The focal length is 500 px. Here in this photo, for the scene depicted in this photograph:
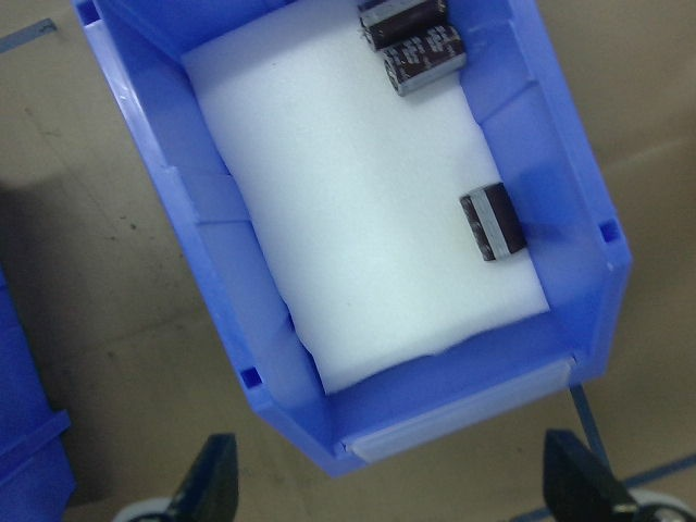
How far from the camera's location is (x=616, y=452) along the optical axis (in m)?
0.382

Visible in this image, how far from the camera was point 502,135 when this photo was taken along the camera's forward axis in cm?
30.5

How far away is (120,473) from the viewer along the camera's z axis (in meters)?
0.391

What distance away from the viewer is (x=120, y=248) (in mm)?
374

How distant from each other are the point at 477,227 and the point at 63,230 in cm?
30.1

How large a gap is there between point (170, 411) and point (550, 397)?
0.947ft

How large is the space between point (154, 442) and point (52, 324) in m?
0.118

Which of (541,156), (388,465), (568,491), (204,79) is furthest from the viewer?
(388,465)

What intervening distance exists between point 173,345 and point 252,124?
17.5 cm

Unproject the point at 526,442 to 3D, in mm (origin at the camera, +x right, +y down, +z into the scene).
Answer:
(133, 138, 382)

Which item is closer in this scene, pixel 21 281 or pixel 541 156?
pixel 541 156

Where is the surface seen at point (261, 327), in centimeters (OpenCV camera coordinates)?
(-5.1, 3.8, 28.3)

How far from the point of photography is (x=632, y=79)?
0.352 m

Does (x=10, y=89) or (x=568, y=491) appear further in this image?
(x=10, y=89)

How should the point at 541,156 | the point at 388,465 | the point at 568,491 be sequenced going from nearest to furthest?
1. the point at 568,491
2. the point at 541,156
3. the point at 388,465

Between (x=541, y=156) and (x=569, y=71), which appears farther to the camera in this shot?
(x=569, y=71)

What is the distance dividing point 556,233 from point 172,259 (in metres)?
0.265

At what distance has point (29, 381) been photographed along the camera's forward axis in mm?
372

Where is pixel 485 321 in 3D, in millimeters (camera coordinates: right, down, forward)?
(93, 43, 353)

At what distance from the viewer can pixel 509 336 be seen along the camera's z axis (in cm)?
33.6

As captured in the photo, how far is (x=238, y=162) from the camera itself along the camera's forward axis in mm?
346

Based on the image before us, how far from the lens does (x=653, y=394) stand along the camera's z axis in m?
0.376

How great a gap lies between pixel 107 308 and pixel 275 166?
0.553ft
